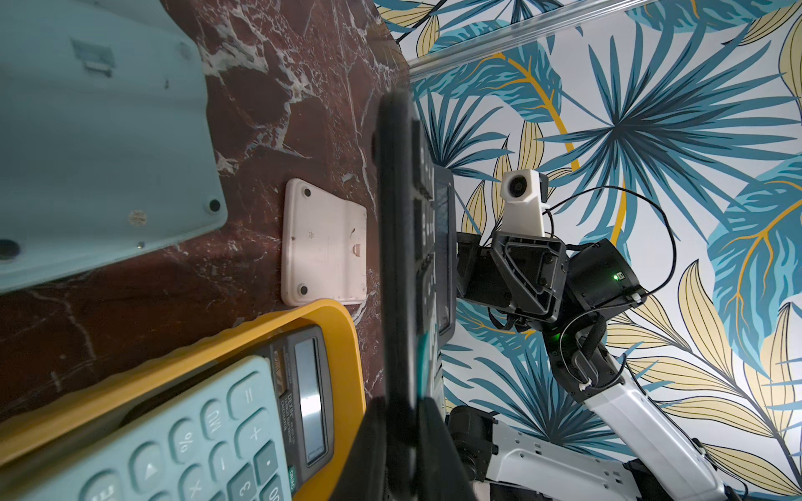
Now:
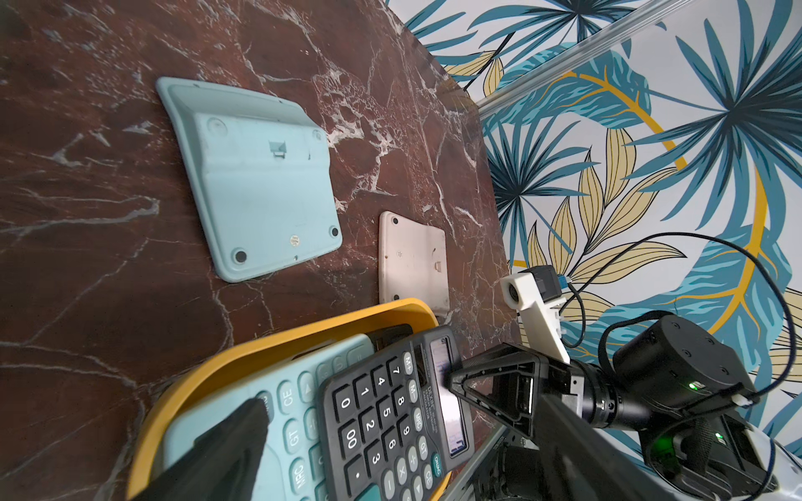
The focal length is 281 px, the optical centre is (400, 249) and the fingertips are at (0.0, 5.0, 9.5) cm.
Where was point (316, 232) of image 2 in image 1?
[180, 206]
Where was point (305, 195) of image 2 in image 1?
[159, 148]
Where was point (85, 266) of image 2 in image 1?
out of view
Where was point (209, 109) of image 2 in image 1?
out of view
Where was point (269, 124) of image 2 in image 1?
[75, 7]
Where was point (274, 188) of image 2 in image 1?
[88, 127]
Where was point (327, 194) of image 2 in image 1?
[203, 147]
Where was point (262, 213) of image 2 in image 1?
[61, 172]
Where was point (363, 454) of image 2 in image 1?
out of view
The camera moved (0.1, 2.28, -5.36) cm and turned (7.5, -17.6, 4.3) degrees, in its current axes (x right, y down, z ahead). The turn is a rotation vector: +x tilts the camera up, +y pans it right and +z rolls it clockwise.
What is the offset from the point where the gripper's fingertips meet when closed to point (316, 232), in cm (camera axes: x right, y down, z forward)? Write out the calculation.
In image 1: (180, 206)
Lens distortion: small
Corrected for the turn = (180, 206) rotated by (-7.5, 17.6, -4.3) degrees = (295, 258)
Disparity in y = 258 - 232 = 26 px
Pixels from centre = 258 - 249 = 9 px
Depth = (focal length × move down - pixels from centre × move ahead) / disparity = (281 × 2.28 - 9 × (-5.36)) / 26 = (640.68 - (-48.24)) / 26 = 688.92 / 26 = 26.5 cm
Right of the camera = (x - centre x) × depth / focal length = (316 - 400) × 26.5 / 281 = -7.9 cm
Down from the camera = (y - centre y) × depth / focal length = (232 - 249) × 26.5 / 281 = -1.6 cm
From the fingertips = (right, down, depth) - fingertips = (-7.9, -1.6, 26.5) - (0.0, 5.0, 9.5) = (-7.9, -6.6, 17.0) cm
Is that point where the fingertips would close? no
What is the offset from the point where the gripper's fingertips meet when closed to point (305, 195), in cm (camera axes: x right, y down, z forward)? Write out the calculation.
In image 1: (159, 148)
Lens distortion: small
Corrected for the turn = (159, 148) rotated by (-7.5, 17.6, -4.3) degrees = (281, 213)
Disparity in x = 281 - 305 = -24 px
Pixels from centre = 281 - 400 = -119 px
Depth = (focal length × move right - pixels from centre × move ahead) / disparity = (281 × 0.1 - (-119) × (-5.36)) / (-24) = (28.1 - 637.84) / (-24) = -609.74 / (-24) = 25.4 cm
Right of the camera ≈ -8.6 cm
Down from the camera ≈ -4.6 cm
From the fingertips = (right, down, depth) - fingertips = (-8.6, -4.6, 25.4) - (0.0, 5.0, 9.5) = (-8.6, -9.6, 15.9) cm
Is that point where the fingertips would close? no
